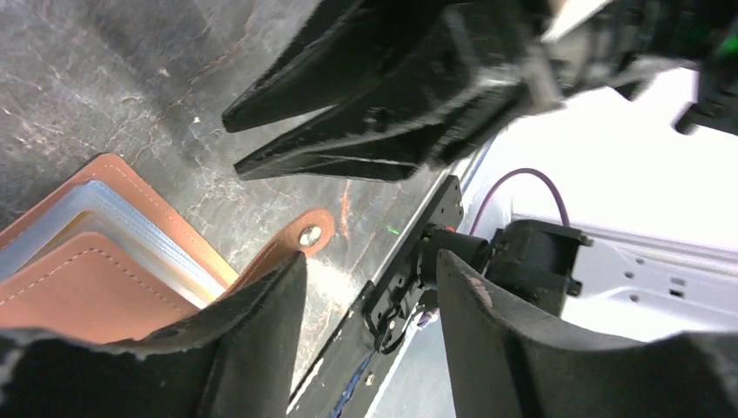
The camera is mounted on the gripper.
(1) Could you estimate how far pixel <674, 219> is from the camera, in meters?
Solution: Close to 0.550 meters.
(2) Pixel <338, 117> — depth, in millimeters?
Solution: 135 millimeters or so.
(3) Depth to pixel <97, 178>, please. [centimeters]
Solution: About 14.5 centimeters from the camera.
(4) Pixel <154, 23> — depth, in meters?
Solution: I'd say 0.154 meters.
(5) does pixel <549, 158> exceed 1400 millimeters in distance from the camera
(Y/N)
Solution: N
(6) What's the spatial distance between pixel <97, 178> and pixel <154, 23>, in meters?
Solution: About 0.067 meters, straight-line.
